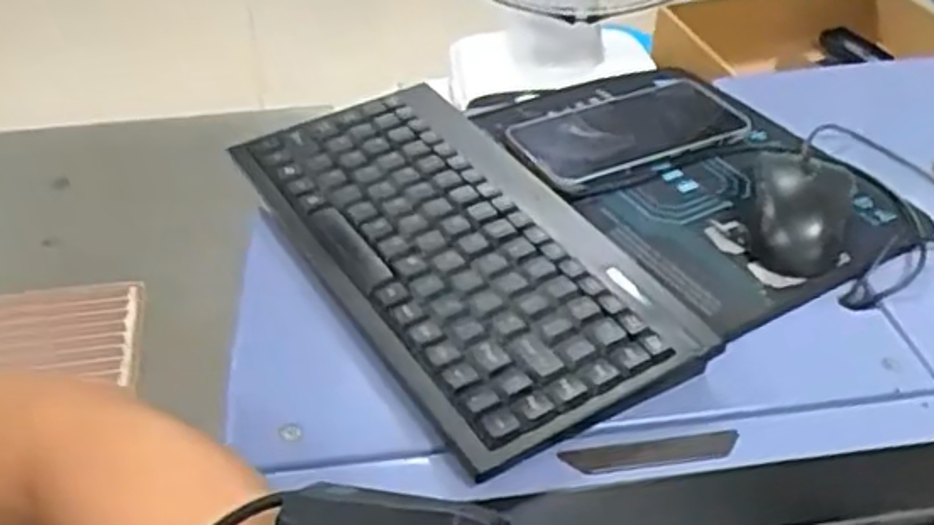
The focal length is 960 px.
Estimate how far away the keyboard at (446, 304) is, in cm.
53.4
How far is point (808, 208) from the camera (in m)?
0.56
